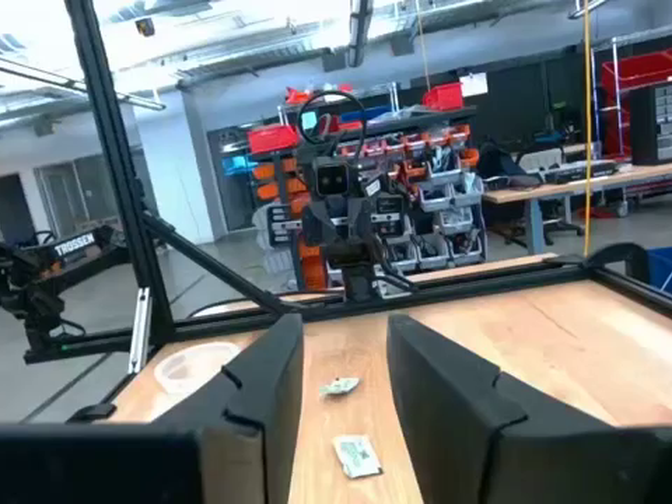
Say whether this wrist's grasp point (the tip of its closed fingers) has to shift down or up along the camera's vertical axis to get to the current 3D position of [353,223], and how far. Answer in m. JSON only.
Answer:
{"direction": "up", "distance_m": 0.056}

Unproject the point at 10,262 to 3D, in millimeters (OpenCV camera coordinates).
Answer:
(-496, 16, 648)

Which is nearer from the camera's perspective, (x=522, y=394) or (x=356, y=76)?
(x=522, y=394)

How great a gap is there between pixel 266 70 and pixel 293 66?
30.4 cm

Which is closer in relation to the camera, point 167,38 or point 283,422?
point 283,422

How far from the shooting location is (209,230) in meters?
5.221

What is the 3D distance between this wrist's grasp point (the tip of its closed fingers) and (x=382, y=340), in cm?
55.3

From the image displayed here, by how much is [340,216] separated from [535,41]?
5.042 meters

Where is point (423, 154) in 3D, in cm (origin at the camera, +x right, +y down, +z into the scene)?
(40.0, -45.1, 214.6)

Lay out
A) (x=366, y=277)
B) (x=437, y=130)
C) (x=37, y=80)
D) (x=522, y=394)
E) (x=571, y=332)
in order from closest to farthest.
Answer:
1. (x=522, y=394)
2. (x=571, y=332)
3. (x=366, y=277)
4. (x=437, y=130)
5. (x=37, y=80)

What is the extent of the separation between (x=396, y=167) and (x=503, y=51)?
3399 millimetres

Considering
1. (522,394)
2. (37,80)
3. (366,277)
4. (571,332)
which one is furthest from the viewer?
(37,80)

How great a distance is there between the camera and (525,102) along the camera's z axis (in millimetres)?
3732

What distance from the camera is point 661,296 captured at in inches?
23.79

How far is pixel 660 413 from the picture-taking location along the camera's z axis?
407mm

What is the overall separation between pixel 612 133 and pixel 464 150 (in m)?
2.026

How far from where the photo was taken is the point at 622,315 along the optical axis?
603mm

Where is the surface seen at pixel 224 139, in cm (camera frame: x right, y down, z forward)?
(-129.4, -130.3, 516.5)

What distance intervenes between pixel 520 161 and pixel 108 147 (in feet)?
7.139

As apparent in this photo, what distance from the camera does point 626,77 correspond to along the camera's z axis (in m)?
3.601

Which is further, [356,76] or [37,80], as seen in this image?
[356,76]

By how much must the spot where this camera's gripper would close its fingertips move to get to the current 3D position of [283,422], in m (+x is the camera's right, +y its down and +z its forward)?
(-0.010, 0.009, -0.037)

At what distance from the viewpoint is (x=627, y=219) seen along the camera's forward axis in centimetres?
382.6

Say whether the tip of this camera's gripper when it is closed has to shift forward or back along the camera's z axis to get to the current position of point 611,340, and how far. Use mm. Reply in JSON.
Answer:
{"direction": "forward", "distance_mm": 433}

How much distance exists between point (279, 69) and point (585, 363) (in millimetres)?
5133

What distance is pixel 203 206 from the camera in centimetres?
519.7

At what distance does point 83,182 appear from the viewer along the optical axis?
477.4 cm
